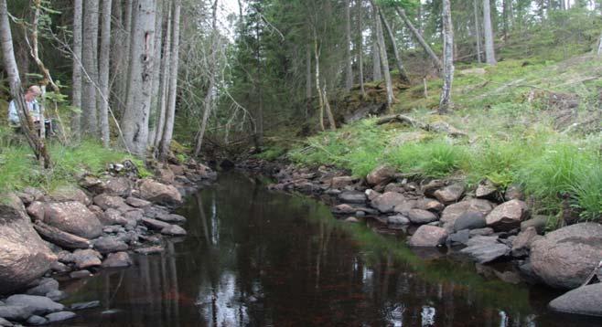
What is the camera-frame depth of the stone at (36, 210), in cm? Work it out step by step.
Edges: (35, 200), (35, 220)
Real size across the view: about 27.6 cm
Size in the image = 220 - 200 = 20 px
Focal length: about 470 px
Distance from the camera = focal length * real size / size in the image = 470 * 27.6 / 20 = 648.6 cm
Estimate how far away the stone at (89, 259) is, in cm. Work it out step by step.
Edges: (73, 258), (101, 259)
Real size across the view: about 37.4 cm
Size in the image = sqrt((101 - 73)^2 + (259 - 258)^2) = 28 px
Distance from the camera = focal length * real size / size in the image = 470 * 37.4 / 28 = 627.8 cm
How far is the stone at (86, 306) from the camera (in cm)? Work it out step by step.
Edges: (69, 307), (100, 303)
Real size across the view: about 33.0 cm
Size in the image = sqrt((100 - 69)^2 + (307 - 303)^2) = 31 px
Distance from the camera = focal length * real size / size in the image = 470 * 33.0 / 31 = 500.3 cm
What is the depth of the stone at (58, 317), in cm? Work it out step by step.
Edges: (46, 318), (75, 313)
Real size across the view: about 29.2 cm
Size in the image = sqrt((75 - 46)^2 + (318 - 313)^2) = 29 px
Distance from the camera = focal length * real size / size in the image = 470 * 29.2 / 29 = 473.2 cm
